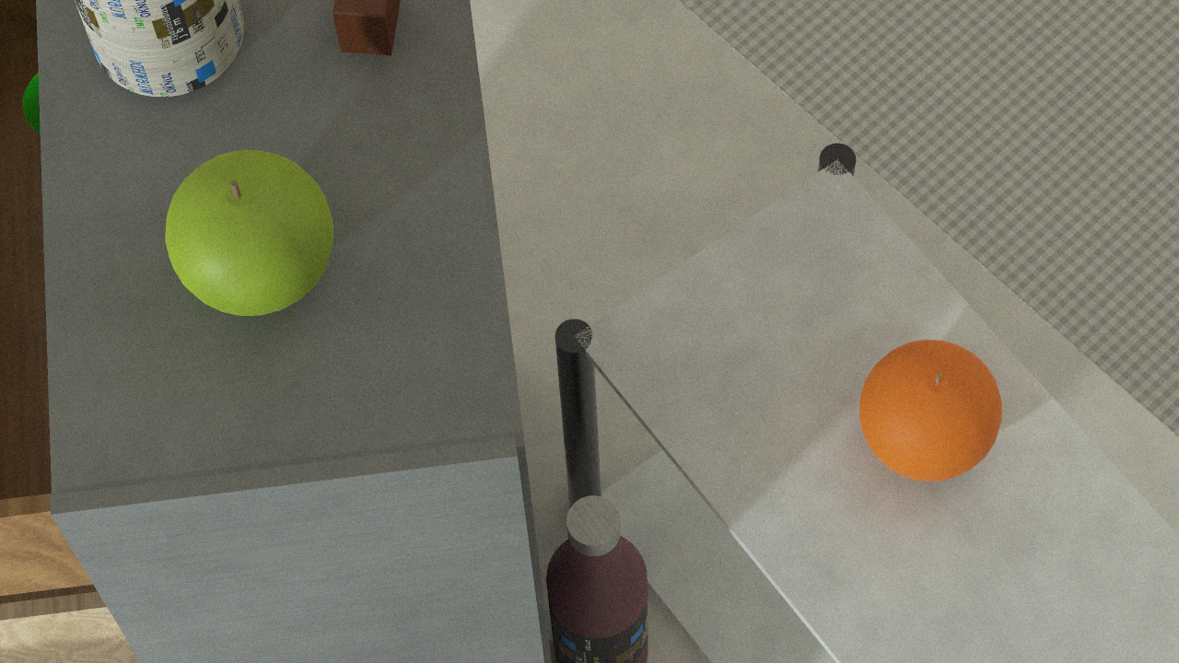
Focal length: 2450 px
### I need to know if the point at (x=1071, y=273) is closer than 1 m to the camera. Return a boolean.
False

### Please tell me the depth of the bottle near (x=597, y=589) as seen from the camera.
About 1.41 m.

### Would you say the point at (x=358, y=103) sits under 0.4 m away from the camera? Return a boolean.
False

